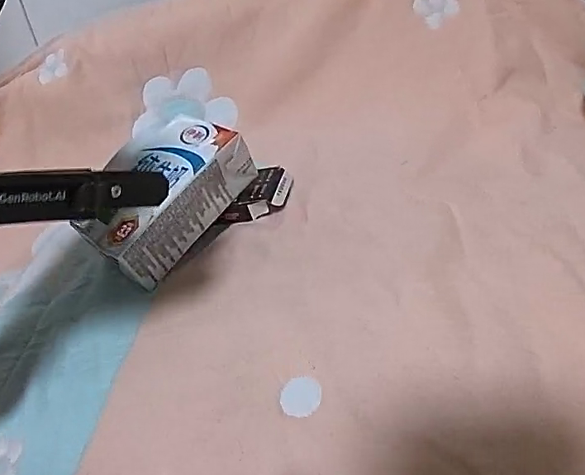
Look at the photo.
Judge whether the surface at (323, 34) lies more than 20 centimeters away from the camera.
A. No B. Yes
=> B
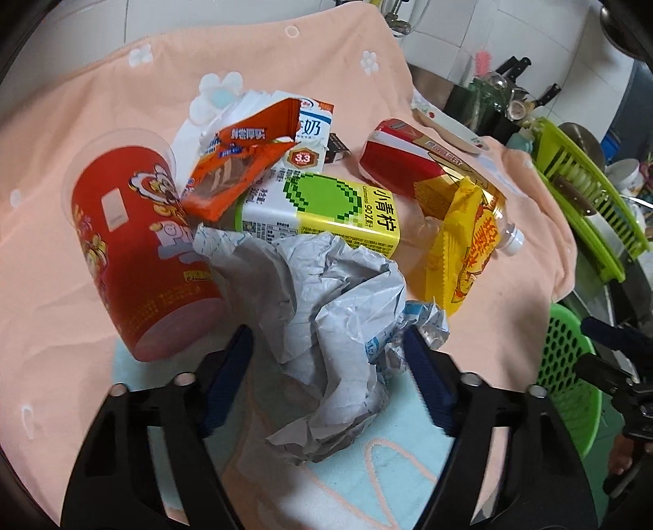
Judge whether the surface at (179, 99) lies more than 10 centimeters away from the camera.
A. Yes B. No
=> A
